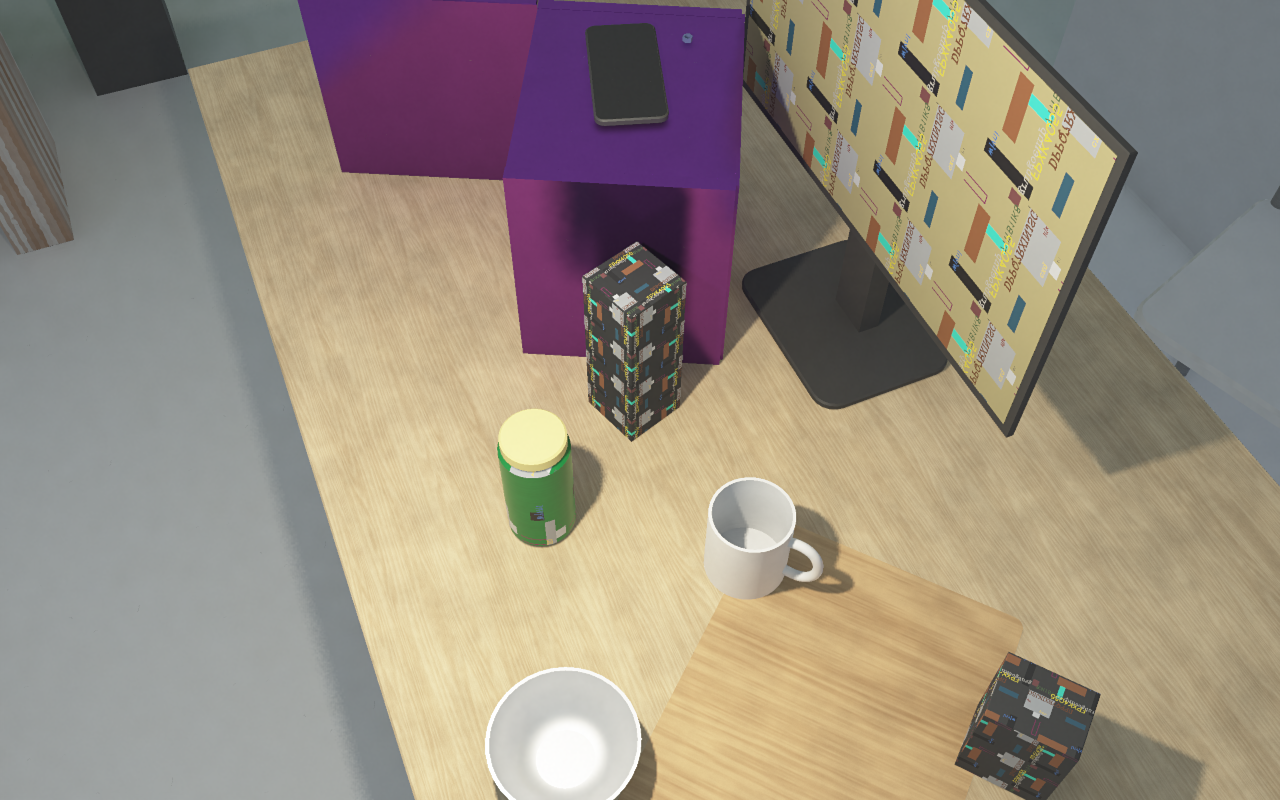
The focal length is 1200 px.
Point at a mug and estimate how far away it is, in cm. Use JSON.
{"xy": [753, 527], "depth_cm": 122.4}
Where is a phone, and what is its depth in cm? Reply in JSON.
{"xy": [626, 74], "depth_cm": 123.6}
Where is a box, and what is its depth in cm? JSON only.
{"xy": [634, 339], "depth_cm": 116.0}
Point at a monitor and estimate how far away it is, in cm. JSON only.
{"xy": [928, 195], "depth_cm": 111.9}
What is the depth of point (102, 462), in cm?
226.1
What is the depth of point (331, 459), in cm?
128.0
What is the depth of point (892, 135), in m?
1.145
